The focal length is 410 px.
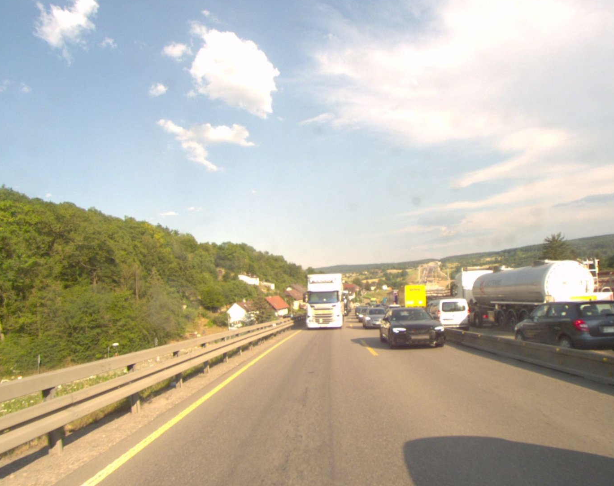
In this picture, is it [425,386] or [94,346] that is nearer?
[425,386]

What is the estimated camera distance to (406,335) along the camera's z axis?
13561mm

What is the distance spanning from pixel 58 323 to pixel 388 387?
6374 centimetres

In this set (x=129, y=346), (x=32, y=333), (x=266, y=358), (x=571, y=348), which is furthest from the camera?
(x=129, y=346)

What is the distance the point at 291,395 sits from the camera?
7471mm

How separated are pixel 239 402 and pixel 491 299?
1903cm

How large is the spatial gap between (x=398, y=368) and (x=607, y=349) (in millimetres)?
4761

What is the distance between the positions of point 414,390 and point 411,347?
7.90 m

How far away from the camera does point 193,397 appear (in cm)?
784

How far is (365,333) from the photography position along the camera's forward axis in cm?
2309

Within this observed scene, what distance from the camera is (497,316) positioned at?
20.6 meters

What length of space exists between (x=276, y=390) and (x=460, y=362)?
18.4 feet

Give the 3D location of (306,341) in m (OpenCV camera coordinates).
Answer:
(0.04, 4.86, 19.62)

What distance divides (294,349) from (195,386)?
697cm

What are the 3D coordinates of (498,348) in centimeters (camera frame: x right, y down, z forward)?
(549, 298, 1098)

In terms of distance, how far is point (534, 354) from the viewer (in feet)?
29.5

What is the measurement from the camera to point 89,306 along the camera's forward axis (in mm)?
63009

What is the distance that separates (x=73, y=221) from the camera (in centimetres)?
8051

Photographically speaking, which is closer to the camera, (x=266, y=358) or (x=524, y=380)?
(x=524, y=380)

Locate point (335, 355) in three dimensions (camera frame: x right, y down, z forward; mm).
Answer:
(1036, 3845, 13513)

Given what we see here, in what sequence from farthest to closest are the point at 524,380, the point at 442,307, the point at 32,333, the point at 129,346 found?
the point at 129,346 → the point at 32,333 → the point at 442,307 → the point at 524,380

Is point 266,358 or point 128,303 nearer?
point 266,358

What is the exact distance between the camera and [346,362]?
11.6 m
